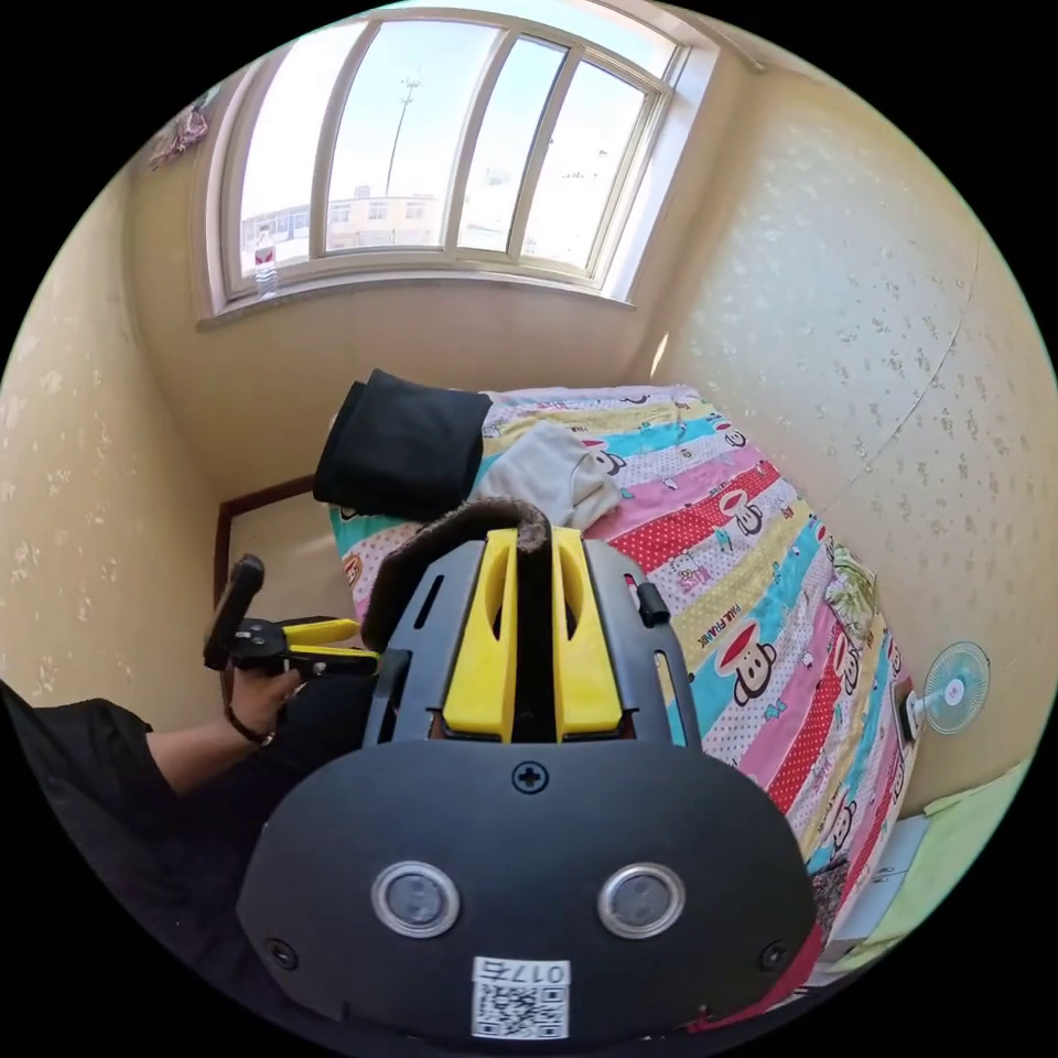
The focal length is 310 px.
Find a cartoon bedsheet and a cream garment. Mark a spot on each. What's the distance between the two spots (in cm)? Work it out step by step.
Cartoon bedsheet: at (740, 560), depth ≈ 73.7 cm
Cream garment: at (549, 468), depth ≈ 66.2 cm
Difference in the image plane ≈ 58.1 cm
Depth difference = 73.7 - 66.2 = 7.5 cm
Distance = √(difference in the image plane² + depth difference²) = √(58.1² + 7.5²) = 58.6 cm
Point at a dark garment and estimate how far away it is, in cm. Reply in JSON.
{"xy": [395, 446], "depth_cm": 53.5}
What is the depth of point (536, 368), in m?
1.33
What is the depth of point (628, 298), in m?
1.22
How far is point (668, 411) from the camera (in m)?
1.15
